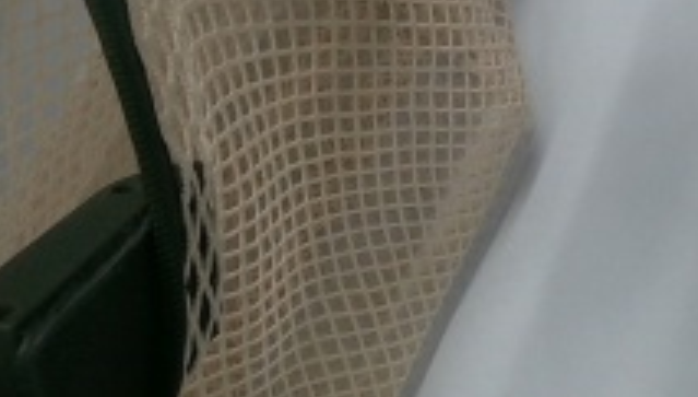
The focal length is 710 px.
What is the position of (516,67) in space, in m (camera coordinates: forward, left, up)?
(0.229, -0.056, 0.043)

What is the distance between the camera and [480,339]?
8.54 inches

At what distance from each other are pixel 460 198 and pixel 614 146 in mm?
54

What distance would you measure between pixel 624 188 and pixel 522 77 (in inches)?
1.95

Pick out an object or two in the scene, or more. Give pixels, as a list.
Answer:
- cream mesh bag (322, 86)

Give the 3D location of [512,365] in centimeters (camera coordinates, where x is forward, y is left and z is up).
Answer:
(21.2, -5.0, -5.0)

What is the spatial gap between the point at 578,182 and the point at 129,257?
0.173 metres

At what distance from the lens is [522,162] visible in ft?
0.747

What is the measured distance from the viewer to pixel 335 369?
0.218 meters

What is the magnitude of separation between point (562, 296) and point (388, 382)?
58mm

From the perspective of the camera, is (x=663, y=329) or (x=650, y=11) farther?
(x=650, y=11)

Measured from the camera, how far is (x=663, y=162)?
214 millimetres

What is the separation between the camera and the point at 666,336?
0.201m

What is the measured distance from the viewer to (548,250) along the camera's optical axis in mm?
218

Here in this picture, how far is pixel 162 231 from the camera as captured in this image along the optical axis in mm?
82

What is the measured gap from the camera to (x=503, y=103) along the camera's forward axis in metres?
0.222
